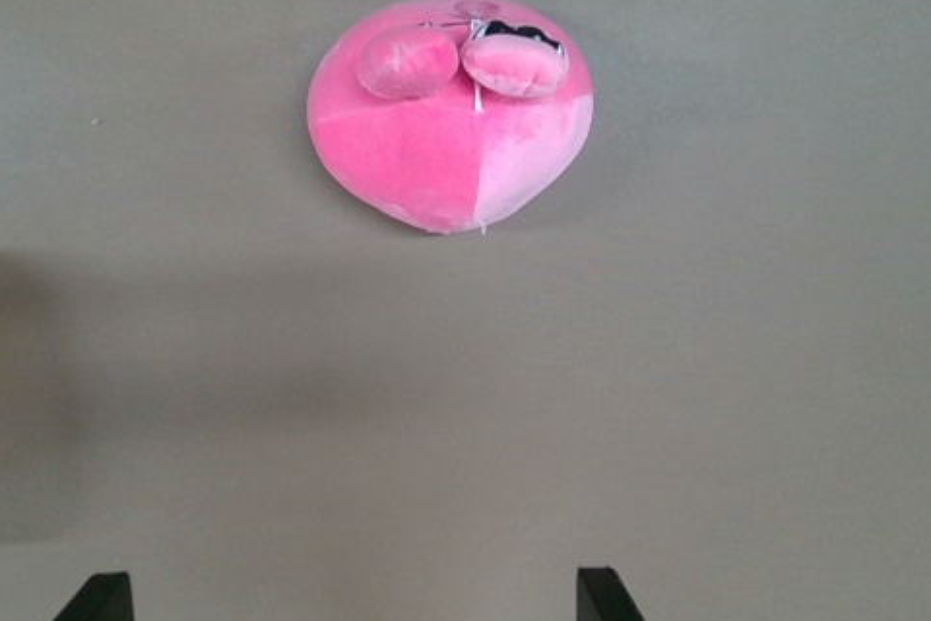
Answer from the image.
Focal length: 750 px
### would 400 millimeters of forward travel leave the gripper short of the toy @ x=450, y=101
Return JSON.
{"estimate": false}

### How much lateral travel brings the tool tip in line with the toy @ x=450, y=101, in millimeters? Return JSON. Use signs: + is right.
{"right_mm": 39}

